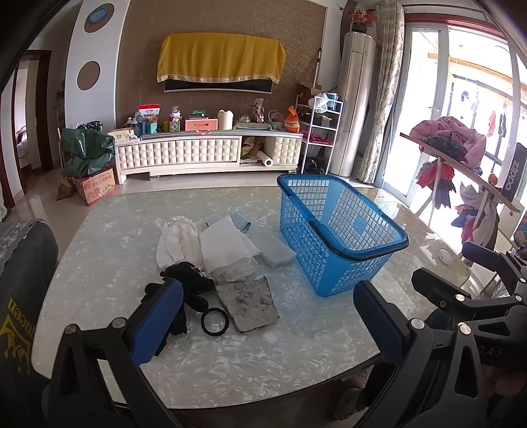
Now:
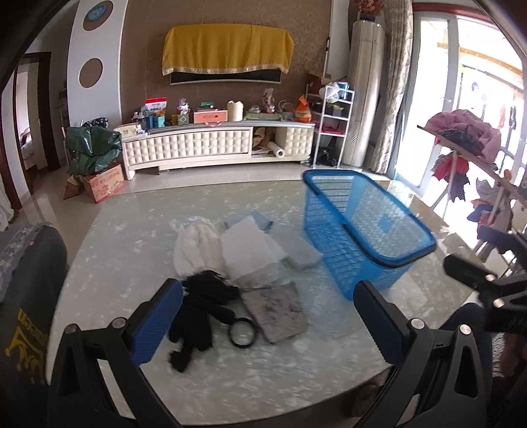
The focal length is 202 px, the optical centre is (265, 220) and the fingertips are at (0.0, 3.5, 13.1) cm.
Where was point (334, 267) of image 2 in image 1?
[306, 265]
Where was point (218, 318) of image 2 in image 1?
[193, 307]
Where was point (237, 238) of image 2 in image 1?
[215, 235]
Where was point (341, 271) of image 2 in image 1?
[312, 268]
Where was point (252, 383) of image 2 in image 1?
[221, 370]
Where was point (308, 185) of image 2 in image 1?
[282, 188]
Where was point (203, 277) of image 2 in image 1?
[180, 267]
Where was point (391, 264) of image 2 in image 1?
[358, 257]
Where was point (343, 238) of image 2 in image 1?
[312, 235]
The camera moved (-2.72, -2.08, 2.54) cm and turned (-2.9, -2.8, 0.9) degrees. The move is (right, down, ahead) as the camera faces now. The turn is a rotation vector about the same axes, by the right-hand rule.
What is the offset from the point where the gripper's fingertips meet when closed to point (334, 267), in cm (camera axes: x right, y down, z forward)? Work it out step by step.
Same point in image 1: (306, 265)
Lens distortion: too large to triangulate
Depth by eye ≈ 33.4 cm
Right of the camera ≈ 12.1 cm
Down from the camera ≈ 8.3 cm
Offset = (right, down, depth) - fingertips = (12.1, 8.3, 33.4) - (0.0, 3.5, 13.1) = (12.1, 4.8, 20.3) cm
If I closed now, would that point be between the fingertips? no
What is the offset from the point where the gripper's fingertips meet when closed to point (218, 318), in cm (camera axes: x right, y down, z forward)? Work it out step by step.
Same point in image 1: (193, 307)
Lens distortion: large, but it mostly cancels out here
Corrected for the turn = (193, 307) rotated by (2.9, 2.8, -0.9) degrees = (206, 295)
Shift in y = 295 - 318 = -23 px
Pixels from centre = 295 - 220 = 75 px
Depth = (focal length × move down - pixels from centre × move ahead) / shift = (202 × (-2.08) - 75 × 2.54) / (-23) = (-420.16 - 190.5) / (-23) = -610.66 / (-23) = 26.6 cm
Right of the camera ≈ -6.8 cm
Down from the camera ≈ 14.4 cm
Offset = (right, down, depth) - fingertips = (-6.8, 14.4, 26.6) - (0.0, 3.5, 13.1) = (-6.8, 10.9, 13.5) cm
If I closed now, would that point be between the fingertips? no
